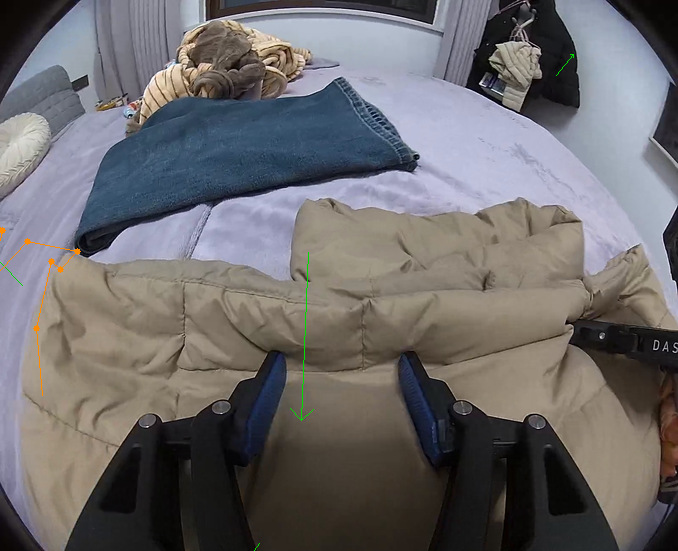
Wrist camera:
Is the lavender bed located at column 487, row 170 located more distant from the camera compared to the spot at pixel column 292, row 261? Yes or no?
Yes.

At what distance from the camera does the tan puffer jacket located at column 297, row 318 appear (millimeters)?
105 mm.

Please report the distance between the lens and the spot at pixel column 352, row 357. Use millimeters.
112 mm.

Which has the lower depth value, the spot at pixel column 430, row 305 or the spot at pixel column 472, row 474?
The spot at pixel column 472, row 474.

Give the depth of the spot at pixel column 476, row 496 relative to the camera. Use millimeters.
39 mm.

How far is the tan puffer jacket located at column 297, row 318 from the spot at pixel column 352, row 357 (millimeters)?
30 mm.

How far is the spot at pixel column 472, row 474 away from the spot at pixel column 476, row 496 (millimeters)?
7 mm.

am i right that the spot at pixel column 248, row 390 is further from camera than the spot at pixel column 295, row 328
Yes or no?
No.

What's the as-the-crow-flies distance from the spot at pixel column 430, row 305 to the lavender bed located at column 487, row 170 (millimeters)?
355 mm.

